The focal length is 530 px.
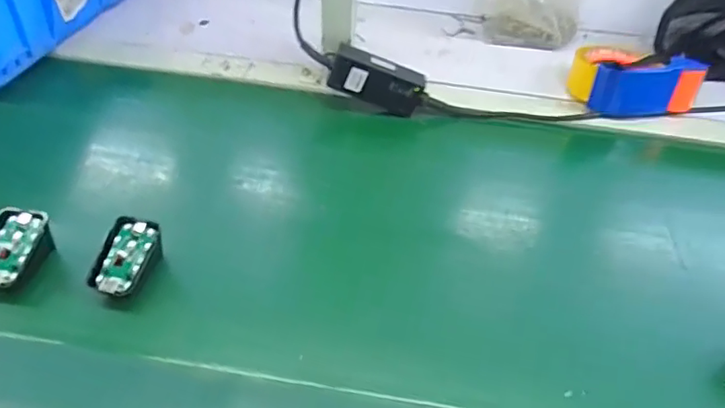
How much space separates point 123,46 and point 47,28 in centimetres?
9.5

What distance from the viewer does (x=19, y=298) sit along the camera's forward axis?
46.5 cm

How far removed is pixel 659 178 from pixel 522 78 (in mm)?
238

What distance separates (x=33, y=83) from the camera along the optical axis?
0.71m

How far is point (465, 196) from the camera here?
769mm

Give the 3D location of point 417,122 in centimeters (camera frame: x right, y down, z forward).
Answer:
(7.7, -11.2, 72.7)

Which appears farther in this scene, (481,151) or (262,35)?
(262,35)

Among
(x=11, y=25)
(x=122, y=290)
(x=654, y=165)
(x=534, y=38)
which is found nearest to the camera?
(x=122, y=290)

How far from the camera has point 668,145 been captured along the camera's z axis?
2.389ft

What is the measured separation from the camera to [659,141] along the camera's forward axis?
0.73m

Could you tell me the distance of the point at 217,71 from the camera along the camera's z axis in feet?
2.35

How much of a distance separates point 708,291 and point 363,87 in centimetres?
41.8

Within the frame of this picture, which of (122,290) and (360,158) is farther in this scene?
(360,158)

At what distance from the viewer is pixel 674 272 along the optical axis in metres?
0.52

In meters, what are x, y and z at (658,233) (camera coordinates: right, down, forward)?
(0.317, 0.032, 0.564)

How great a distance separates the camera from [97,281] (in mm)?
440

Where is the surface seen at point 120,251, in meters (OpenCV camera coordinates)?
(-0.210, 0.041, 0.456)

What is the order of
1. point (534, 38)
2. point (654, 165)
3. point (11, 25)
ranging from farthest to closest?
point (534, 38), point (654, 165), point (11, 25)

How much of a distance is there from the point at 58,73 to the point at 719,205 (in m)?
0.92

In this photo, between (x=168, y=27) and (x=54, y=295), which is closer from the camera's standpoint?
(x=54, y=295)

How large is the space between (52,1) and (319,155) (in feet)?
1.37

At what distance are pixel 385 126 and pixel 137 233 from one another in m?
0.37

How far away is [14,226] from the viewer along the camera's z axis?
1.520ft
